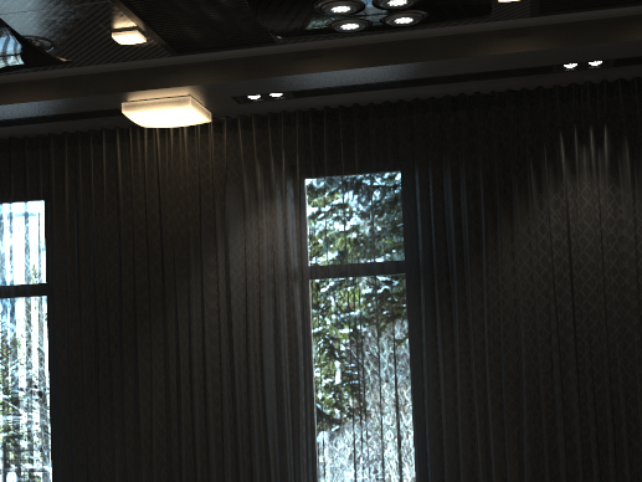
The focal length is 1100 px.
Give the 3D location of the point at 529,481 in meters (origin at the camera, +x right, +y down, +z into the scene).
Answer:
(1.38, 1.59, 7.26)

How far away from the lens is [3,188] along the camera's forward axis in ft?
27.1

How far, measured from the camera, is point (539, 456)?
7438 millimetres

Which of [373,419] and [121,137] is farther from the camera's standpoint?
[121,137]

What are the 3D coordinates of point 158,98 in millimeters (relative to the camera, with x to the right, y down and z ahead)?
(-1114, -970, 7572)

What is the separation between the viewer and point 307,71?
7160 millimetres

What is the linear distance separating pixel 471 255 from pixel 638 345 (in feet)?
4.08

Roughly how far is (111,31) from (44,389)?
283 cm

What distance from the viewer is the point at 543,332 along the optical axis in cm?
748

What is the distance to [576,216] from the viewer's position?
294 inches

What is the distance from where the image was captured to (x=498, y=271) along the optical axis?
24.9 ft

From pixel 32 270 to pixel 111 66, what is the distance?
5.91ft

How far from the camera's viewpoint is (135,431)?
25.6 feet

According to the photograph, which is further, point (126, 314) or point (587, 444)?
point (126, 314)

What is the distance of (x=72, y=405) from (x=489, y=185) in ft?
11.1

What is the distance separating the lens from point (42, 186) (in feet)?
27.0

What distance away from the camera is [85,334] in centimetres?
799

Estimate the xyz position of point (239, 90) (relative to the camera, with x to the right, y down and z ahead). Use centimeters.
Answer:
(-55, -101, 746)

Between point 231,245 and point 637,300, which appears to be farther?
point 231,245

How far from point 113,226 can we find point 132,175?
40cm

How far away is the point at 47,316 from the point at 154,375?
98 centimetres
